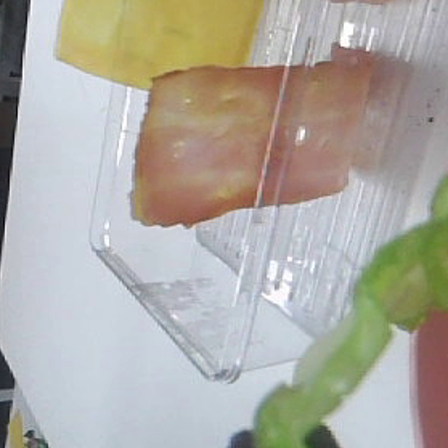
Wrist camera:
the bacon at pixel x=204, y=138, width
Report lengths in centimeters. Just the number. 4.1
